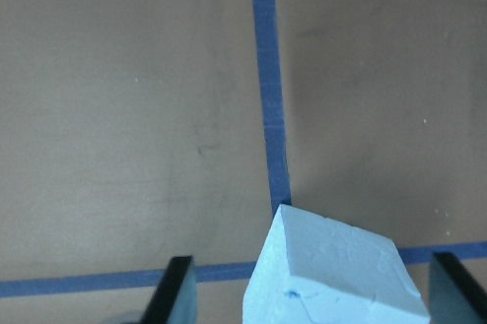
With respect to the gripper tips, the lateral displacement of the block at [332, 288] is 0.009 m to the right.
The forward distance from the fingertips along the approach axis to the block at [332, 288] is 0.012 m.
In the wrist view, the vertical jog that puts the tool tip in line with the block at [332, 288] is 0.012 m down.
